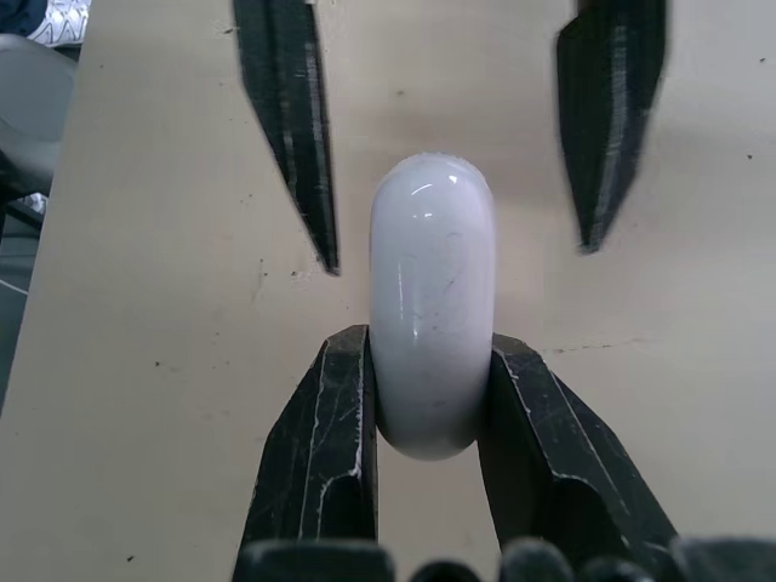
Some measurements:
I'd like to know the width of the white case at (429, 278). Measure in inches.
about 0.8 inches
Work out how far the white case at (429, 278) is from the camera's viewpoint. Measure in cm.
about 7.2 centimetres
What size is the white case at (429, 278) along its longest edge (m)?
about 0.051 metres
